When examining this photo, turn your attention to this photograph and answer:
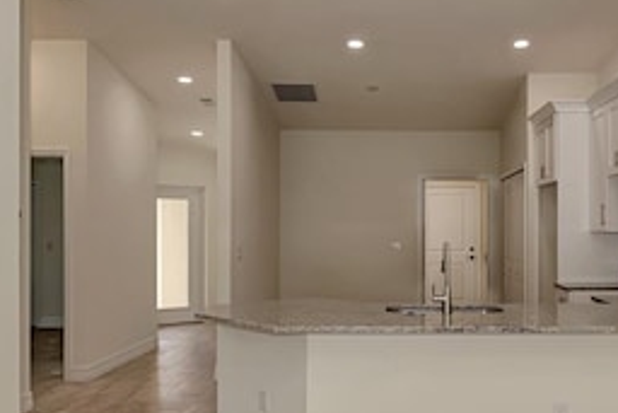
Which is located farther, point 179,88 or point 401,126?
point 401,126

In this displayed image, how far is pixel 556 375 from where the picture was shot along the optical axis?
366 cm

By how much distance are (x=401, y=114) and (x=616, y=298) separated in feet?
16.2

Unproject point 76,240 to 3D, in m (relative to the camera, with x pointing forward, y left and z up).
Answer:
(6.72, 1.95, -0.30)

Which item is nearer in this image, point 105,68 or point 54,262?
point 105,68

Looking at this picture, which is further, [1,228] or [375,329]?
[1,228]

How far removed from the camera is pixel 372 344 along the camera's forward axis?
375 cm

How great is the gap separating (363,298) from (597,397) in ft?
22.7

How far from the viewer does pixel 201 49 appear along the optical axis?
714cm

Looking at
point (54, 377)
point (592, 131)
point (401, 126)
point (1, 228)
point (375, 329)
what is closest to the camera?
point (375, 329)

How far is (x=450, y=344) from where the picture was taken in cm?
371

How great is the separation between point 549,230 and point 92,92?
169 inches

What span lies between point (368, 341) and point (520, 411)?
84 centimetres

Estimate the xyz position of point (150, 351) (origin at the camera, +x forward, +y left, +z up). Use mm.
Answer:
(8366, 1664, -1572)

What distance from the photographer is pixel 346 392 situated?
3.76 meters

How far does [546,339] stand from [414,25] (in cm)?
349

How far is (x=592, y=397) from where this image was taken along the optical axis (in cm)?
364

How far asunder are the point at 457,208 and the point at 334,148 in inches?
76.2

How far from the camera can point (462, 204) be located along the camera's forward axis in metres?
10.5

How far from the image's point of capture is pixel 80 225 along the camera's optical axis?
676cm

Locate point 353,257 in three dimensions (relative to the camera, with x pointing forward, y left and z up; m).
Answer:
(10.66, -0.66, -0.72)

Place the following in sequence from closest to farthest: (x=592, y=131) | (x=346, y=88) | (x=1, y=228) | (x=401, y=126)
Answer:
(x=1, y=228) < (x=592, y=131) < (x=346, y=88) < (x=401, y=126)

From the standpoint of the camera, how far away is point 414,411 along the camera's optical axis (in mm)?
3722
